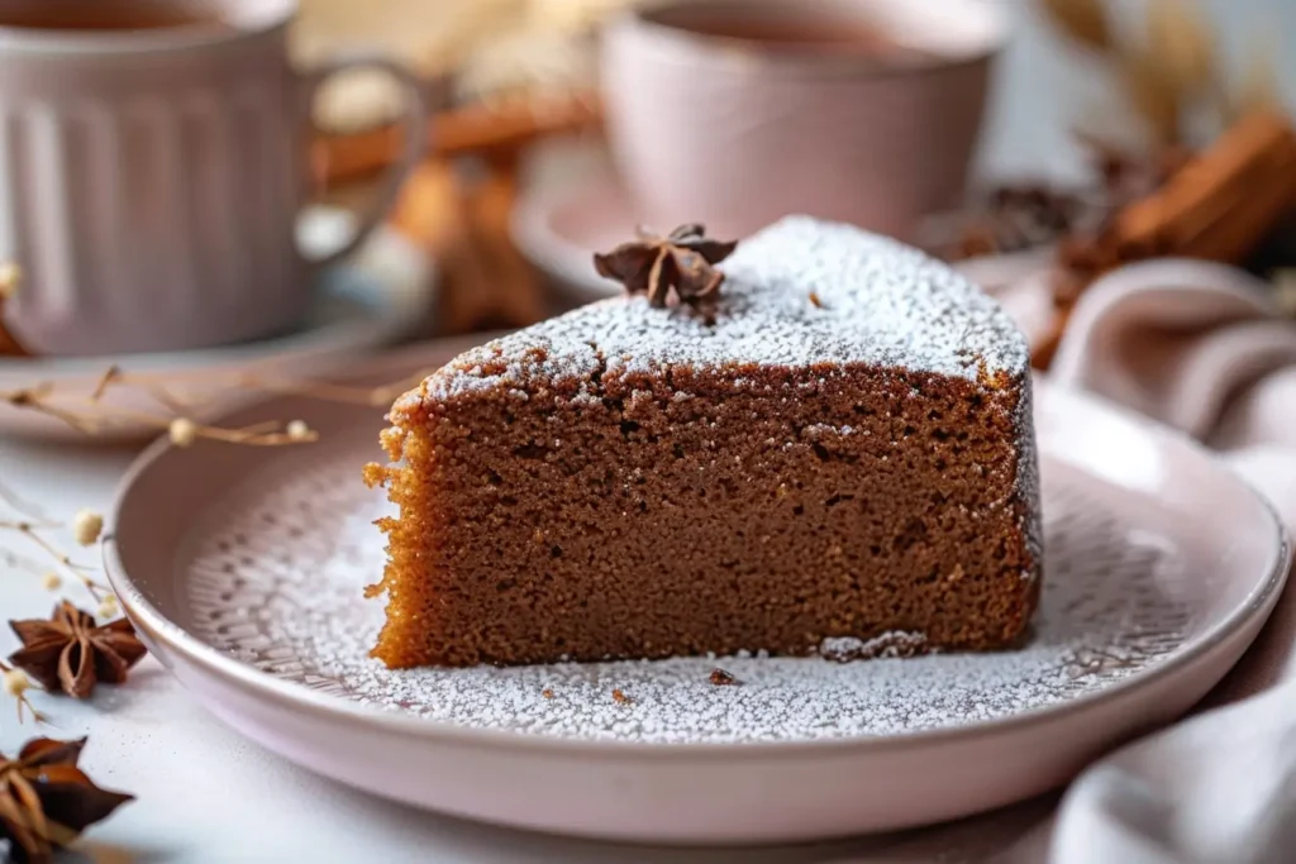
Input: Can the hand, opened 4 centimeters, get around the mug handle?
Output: Yes.
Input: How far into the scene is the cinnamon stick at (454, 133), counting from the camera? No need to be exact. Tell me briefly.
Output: About 53 centimeters.
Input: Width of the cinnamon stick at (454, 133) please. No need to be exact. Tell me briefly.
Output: Around 1 centimeter across.
